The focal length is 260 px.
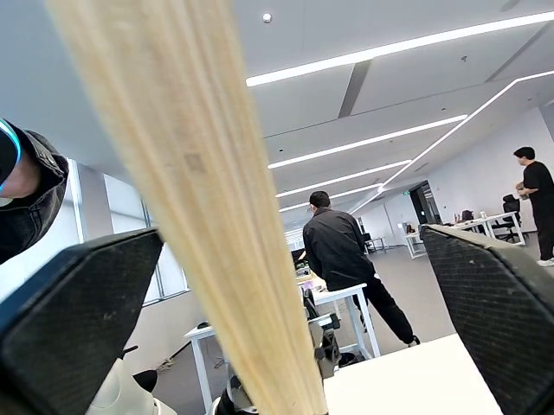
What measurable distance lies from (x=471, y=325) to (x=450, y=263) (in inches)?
0.70

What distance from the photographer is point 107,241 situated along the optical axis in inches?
2.68

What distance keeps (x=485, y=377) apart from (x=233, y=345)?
6.7 cm

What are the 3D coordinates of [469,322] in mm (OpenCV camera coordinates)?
(49, 29, 72)

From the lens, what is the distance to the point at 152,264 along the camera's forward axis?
0.087 meters

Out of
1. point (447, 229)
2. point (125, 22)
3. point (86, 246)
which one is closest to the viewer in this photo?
point (125, 22)

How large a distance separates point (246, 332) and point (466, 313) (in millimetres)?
62

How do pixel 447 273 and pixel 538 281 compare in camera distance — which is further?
pixel 447 273

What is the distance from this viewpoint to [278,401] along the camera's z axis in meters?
0.086

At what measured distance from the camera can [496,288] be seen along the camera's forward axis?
2.39 inches

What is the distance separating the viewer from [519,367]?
0.054 m

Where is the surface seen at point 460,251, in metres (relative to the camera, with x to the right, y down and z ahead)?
(0.048, 0.009, 0.074)

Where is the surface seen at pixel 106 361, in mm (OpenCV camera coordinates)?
(-44, 34, 63)

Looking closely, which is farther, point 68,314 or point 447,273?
point 447,273

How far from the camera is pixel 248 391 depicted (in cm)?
8.4

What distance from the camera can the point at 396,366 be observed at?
69.6cm

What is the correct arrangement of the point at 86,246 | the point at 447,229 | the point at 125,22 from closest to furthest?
1. the point at 125,22
2. the point at 86,246
3. the point at 447,229

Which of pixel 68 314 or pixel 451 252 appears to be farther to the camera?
pixel 451 252

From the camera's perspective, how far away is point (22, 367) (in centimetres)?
4.2

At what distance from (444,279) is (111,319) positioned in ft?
0.315

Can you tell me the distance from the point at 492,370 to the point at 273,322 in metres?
0.056

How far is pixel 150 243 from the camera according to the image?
8.6 cm

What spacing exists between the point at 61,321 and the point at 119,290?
0.063 feet
